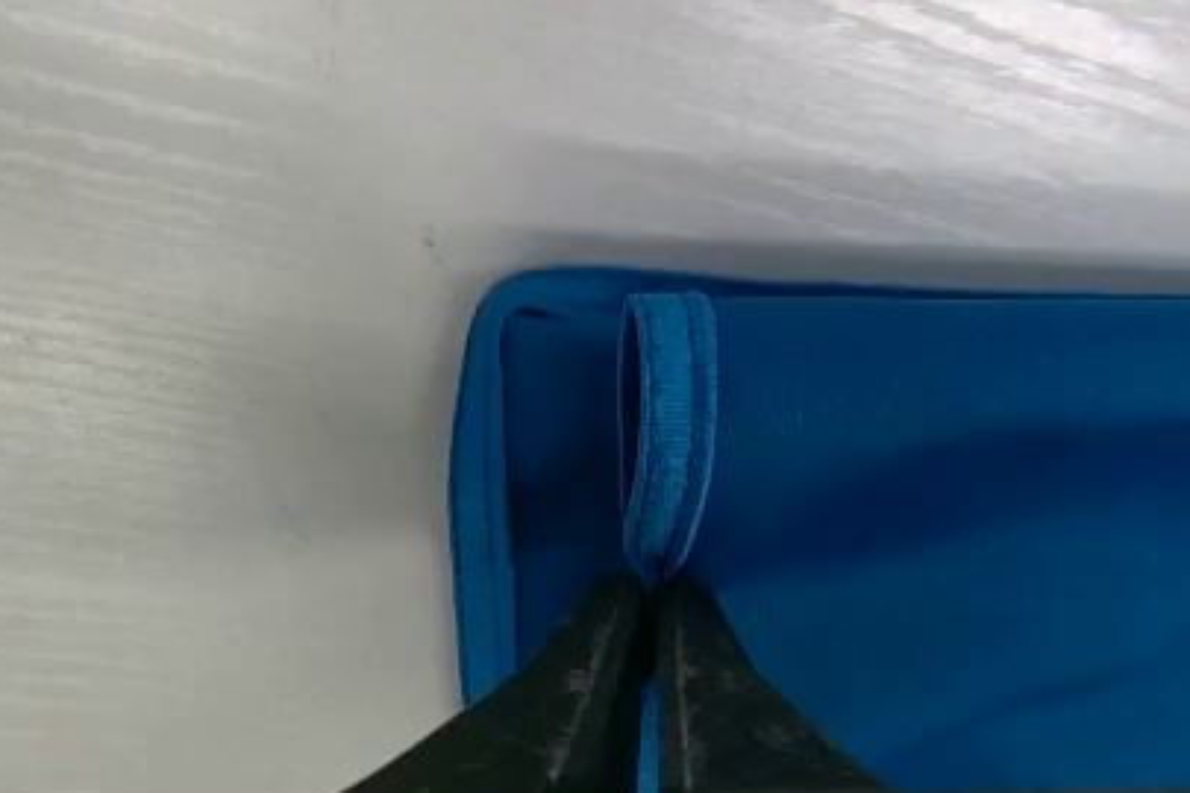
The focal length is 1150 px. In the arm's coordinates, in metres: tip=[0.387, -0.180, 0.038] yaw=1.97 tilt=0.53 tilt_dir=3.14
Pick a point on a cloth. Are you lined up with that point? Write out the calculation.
Cloth: at (1044, 544)
Going straight down, the gripper lands at: (650, 599)
Error right in the image ≈ 0.067 m
Error up in the image ≈ -0.009 m (measured in the arm's xy plane; from this camera angle, the point appears above the landing spot)
Image right, in the arm's axes = (cos(yaw), sin(yaw)) = (cos(1.97), sin(1.97)) = (-0.389, 0.921)
Image up, in the arm's axes = (-sin(yaw), cos(yaw)) = (-0.921, -0.389)
Move = error right × image right + error up × image up = 0.067 × (-0.389, 0.921) + (-0.009) × (-0.921, -0.389) = (-0.018, 0.065) m
Goal = tip + move = (0.387, -0.180) + (-0.018, 0.065) = (0.369, -0.115) m
Distance to move = √((-0.018)² + 0.065²) = 0.067 m
Lined up (within 0.02 m)? 0.067 ≥ 0.02, so no
